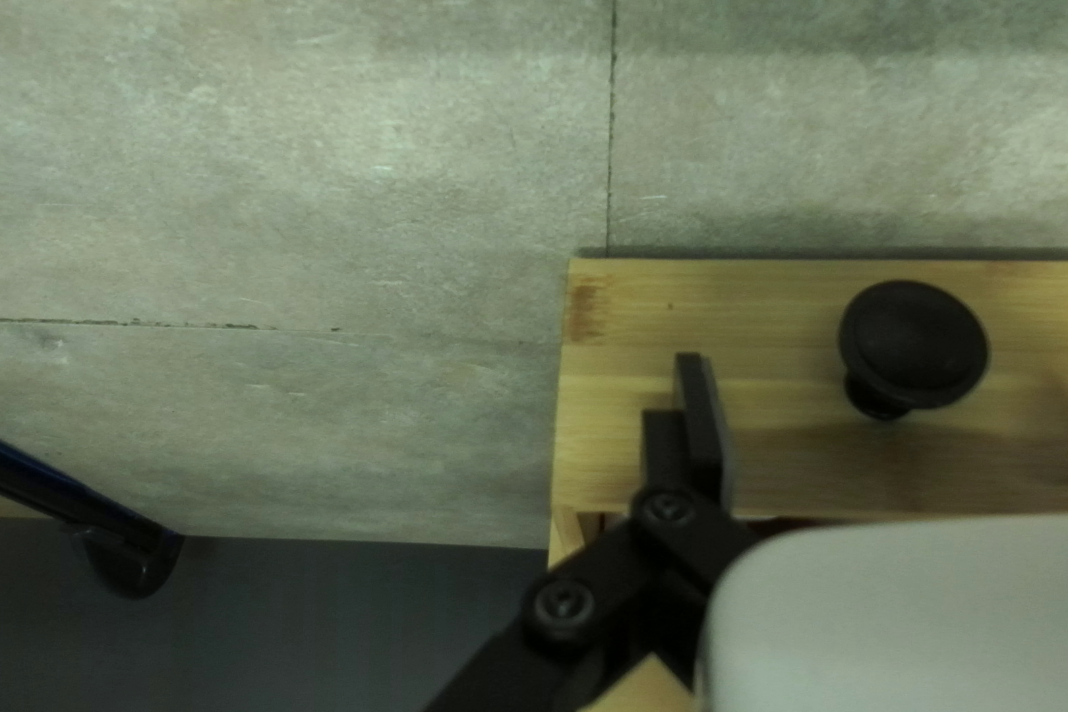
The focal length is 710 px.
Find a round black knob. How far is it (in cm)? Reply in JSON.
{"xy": [913, 346], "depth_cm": 16.0}
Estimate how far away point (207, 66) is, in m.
0.15
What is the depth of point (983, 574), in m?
0.07
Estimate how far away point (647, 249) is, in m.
0.20
